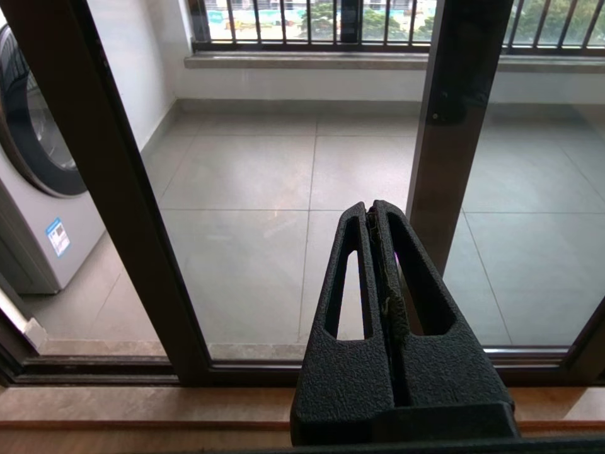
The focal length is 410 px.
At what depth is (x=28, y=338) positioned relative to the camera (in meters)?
1.010

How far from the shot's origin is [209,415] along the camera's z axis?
933mm

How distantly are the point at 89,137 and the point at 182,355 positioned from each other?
529 millimetres

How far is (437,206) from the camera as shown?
23.55 inches

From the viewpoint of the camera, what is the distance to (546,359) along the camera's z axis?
32.73 inches

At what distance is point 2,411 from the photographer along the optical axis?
97.3 centimetres

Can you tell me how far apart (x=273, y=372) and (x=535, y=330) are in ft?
1.932

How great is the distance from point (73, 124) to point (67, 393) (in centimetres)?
73.0

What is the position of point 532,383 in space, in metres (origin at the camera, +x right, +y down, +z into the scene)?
(0.520, 0.355, 0.863)

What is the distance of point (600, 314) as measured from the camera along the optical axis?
68.5cm

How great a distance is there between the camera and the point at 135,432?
923 mm

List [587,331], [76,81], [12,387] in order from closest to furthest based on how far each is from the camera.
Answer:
[76,81], [587,331], [12,387]

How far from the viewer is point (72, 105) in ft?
1.751

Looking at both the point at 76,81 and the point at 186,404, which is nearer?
the point at 76,81

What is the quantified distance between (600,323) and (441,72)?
578 millimetres

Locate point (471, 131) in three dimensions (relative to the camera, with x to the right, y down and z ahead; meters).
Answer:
(0.220, -0.124, 0.509)

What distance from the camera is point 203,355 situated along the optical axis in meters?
0.914

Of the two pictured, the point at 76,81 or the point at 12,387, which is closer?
the point at 76,81

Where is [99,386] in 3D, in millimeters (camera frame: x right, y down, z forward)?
(-478, 377, 990)

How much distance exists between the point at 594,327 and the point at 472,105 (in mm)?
528

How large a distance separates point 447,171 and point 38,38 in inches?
20.63

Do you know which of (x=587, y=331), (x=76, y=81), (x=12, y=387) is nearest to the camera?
(x=76, y=81)

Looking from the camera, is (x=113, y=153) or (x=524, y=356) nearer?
(x=113, y=153)
